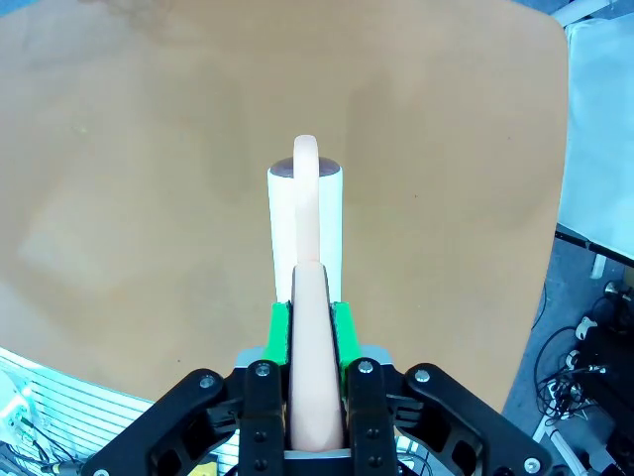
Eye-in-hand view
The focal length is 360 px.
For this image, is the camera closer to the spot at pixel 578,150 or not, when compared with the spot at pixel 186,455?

No

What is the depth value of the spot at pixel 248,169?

39.0cm

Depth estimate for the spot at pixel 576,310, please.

120.8cm

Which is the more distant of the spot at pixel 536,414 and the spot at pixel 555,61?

The spot at pixel 536,414

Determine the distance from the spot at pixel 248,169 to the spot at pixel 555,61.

41.8cm

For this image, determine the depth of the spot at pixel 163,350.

44.0cm

